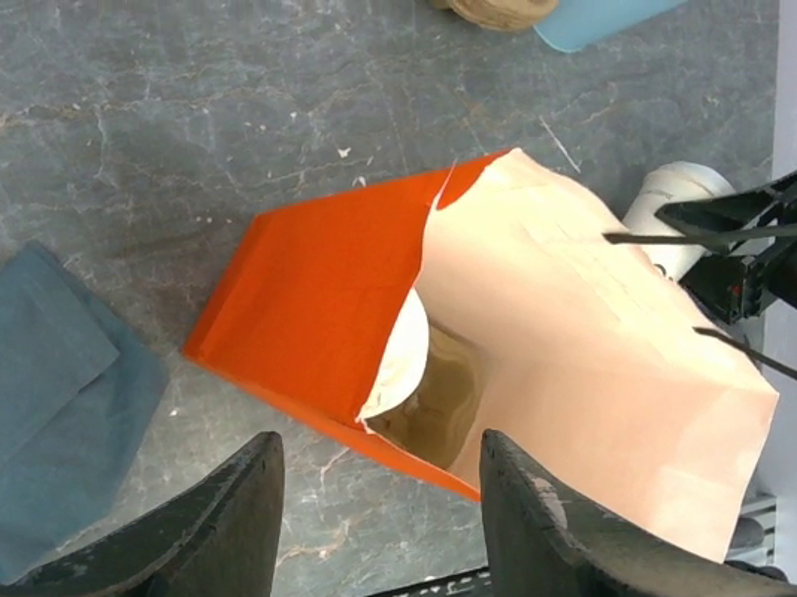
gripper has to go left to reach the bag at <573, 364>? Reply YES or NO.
NO
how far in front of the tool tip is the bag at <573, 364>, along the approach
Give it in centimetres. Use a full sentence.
In the gripper's forward direction, the gap from the tips to the bag at <573, 364> measures 18.2 cm.
